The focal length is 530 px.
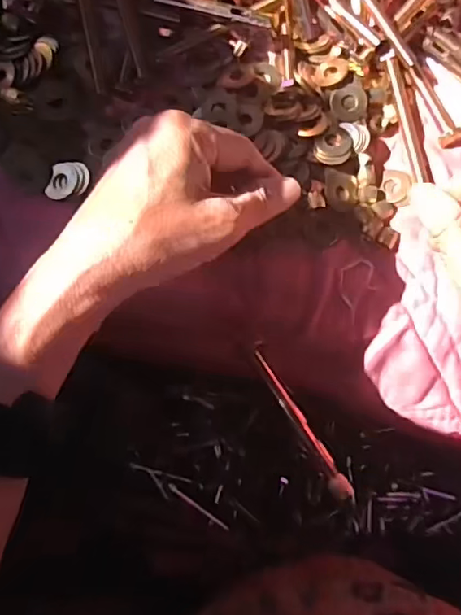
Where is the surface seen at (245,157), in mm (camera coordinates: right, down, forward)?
(8, -77, 268)

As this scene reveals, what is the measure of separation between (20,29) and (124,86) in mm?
81

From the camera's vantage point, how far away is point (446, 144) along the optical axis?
1.177ft

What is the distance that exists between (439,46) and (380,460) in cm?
52.5

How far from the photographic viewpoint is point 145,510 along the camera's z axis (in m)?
0.36

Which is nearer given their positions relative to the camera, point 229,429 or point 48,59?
point 48,59

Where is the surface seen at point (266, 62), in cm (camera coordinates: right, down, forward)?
(2.6, -17.8, 37.5)

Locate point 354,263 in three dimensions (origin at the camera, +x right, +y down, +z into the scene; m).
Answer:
(0.082, -0.029, 0.346)

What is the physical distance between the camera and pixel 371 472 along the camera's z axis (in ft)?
2.33

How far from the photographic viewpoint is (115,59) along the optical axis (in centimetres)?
36.3

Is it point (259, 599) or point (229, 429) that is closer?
point (259, 599)

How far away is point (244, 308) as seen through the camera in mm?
349

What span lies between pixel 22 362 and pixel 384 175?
26.3 cm

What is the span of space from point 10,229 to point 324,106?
0.727 feet

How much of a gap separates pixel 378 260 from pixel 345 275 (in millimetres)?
25

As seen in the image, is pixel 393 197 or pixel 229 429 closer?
pixel 393 197

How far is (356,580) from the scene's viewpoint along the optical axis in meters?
0.38

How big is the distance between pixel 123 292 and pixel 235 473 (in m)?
0.47

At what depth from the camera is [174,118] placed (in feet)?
0.79

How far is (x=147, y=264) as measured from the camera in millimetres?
233

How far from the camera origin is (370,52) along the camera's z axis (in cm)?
36.0
